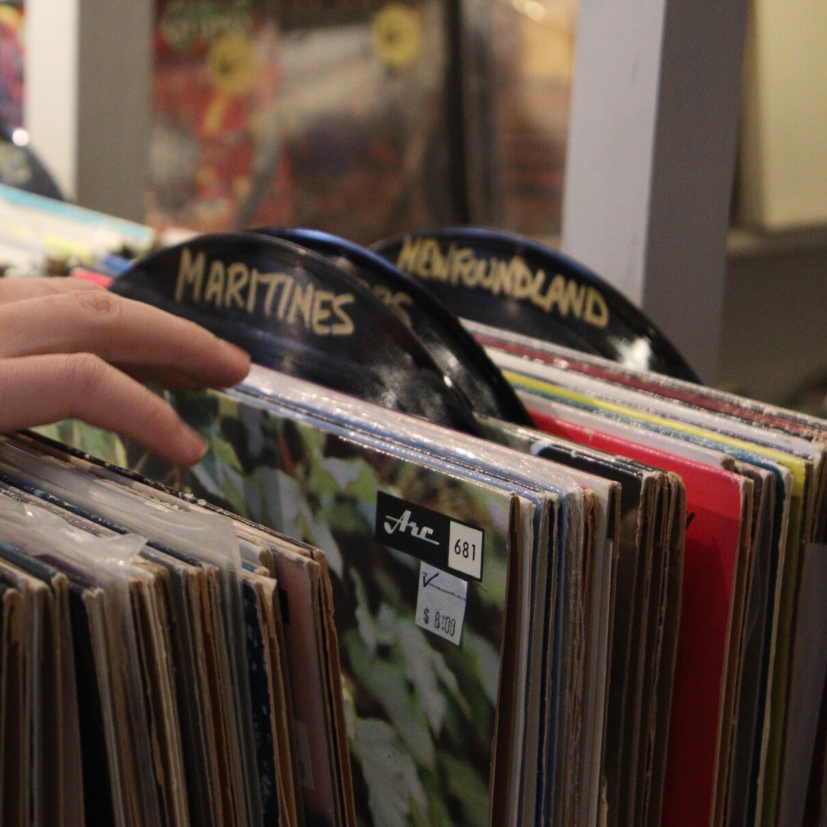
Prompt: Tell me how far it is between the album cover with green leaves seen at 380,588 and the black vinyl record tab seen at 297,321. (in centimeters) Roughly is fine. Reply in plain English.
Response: It comes to 18 cm.

